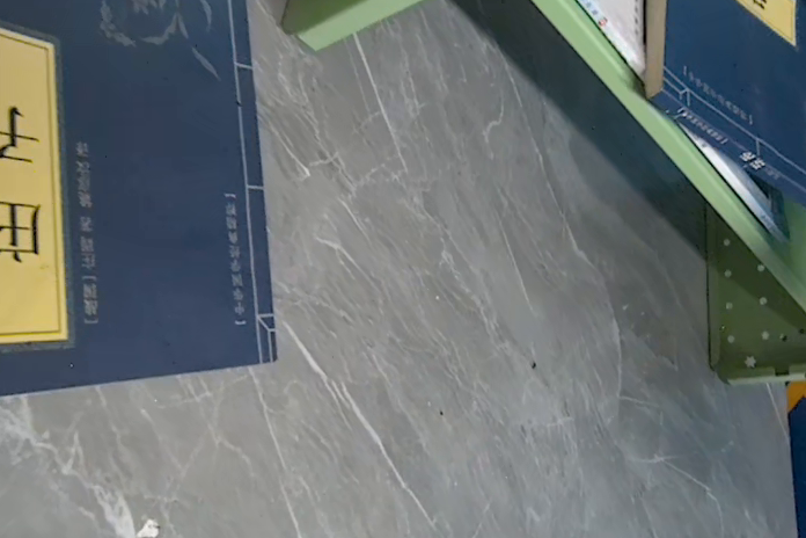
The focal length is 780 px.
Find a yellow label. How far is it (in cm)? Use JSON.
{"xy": [11, 64], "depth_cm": 24.7}
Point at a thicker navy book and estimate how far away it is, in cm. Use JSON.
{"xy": [96, 238], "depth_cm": 26.2}
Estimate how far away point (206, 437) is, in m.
0.294
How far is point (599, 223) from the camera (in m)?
0.570
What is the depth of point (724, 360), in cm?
68.6
